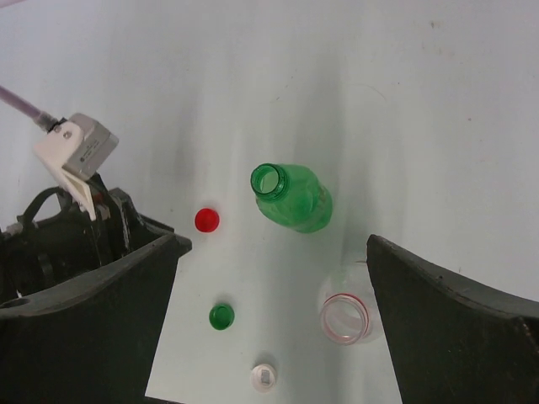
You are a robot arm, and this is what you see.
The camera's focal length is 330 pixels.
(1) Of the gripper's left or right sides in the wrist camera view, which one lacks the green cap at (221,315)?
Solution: Right
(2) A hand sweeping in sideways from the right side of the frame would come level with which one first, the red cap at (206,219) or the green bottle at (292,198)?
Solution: The green bottle
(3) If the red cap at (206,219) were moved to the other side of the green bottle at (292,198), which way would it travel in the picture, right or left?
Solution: Right
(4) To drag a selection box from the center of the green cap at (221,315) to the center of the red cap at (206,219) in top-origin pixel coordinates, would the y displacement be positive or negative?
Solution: Negative
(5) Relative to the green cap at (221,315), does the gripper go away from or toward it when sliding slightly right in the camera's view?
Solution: Away from
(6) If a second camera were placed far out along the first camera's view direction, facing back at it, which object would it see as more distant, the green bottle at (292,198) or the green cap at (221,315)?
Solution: The green bottle
